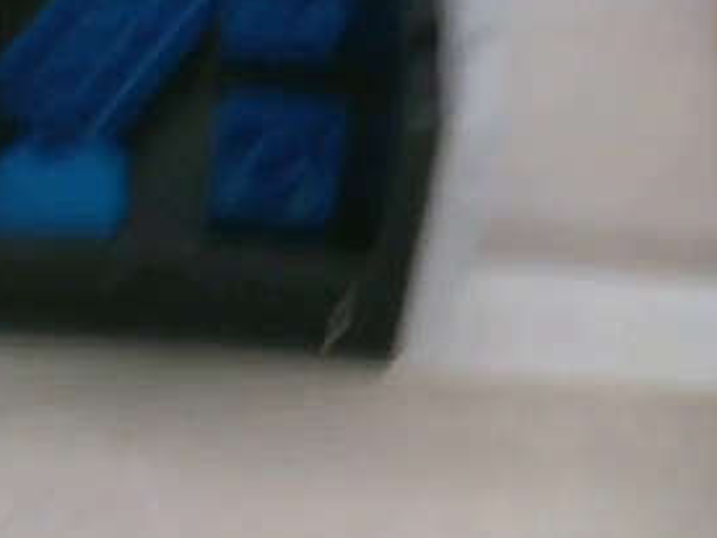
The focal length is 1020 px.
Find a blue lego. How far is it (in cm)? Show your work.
Position in the image: (276, 170)
Edges: (215, 153), (342, 170)
Span in the image = √((342 − 215)² + (170 − 153)²) = 128 px
Actual span ≈ 3.2 cm
Depth = focal length × actual span ÷ span in the image = 1020 × 3.2 ÷ 128 = 25.5 cm
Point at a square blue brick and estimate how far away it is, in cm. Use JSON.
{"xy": [289, 1], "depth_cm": 27.3}
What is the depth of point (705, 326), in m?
0.242
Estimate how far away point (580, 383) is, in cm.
27.9
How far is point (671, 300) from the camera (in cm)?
23.9
